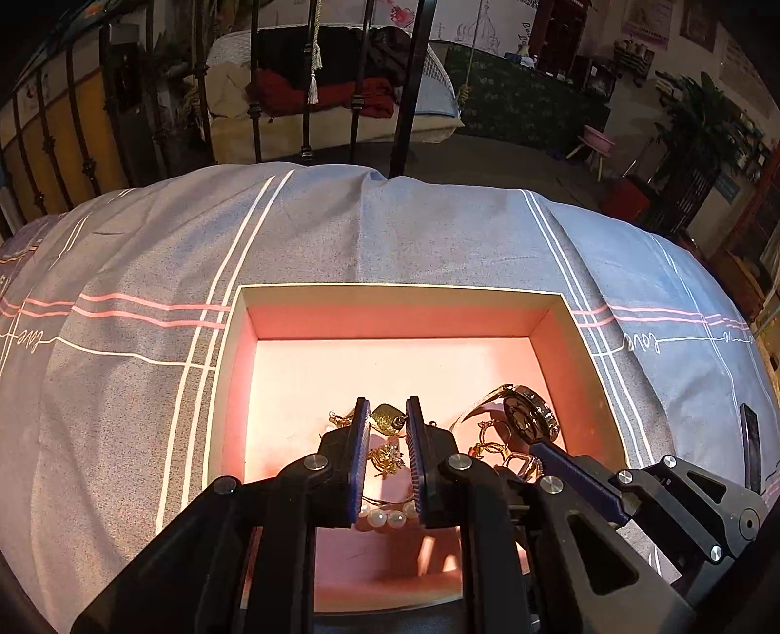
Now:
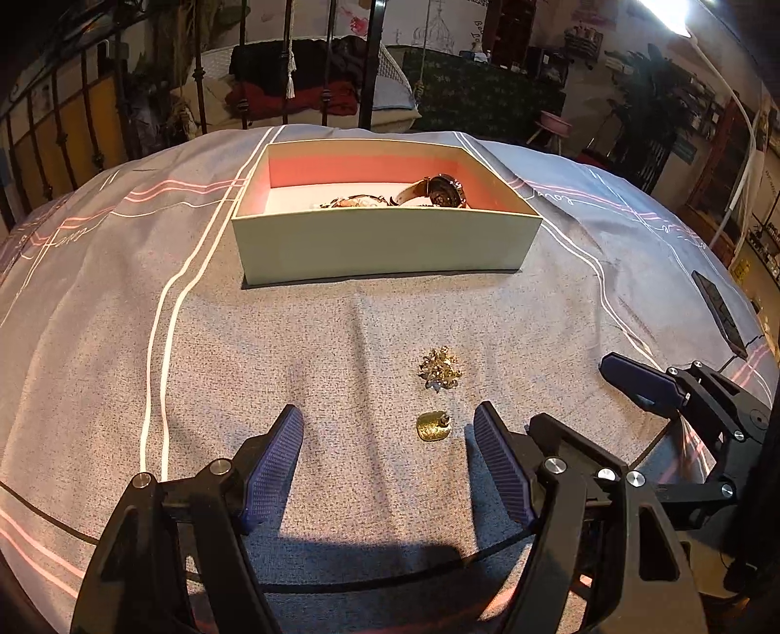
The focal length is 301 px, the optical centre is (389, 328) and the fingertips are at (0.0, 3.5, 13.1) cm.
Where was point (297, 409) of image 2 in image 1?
out of view
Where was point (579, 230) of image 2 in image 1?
[664, 425]
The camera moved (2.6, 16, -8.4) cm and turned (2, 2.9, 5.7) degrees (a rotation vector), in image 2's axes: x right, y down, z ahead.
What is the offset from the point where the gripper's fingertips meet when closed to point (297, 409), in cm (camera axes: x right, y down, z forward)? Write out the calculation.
Match in image 1: out of view, so can't triangulate
Depth ≈ 11.1 cm
Right of the camera ≈ -3.6 cm
Down from the camera ≈ 3.2 cm
Offset = (right, down, depth) - fingertips = (-3.6, 3.2, 11.1) - (0.0, 3.5, 13.1) = (-3.6, -0.3, -2.0) cm
Between the fingers? maybe
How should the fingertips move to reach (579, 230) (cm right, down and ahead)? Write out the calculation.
Match in image 1: (664, 425)
Lens distortion: too large to triangulate
Depth ≈ 24.6 cm
Right of the camera ≈ 19.1 cm
Down from the camera ≈ -9.9 cm
Offset = (right, down, depth) - fingertips = (19.1, -9.9, 24.6) - (0.0, 3.5, 13.1) = (19.1, -13.4, 11.5) cm
Between the fingers? no
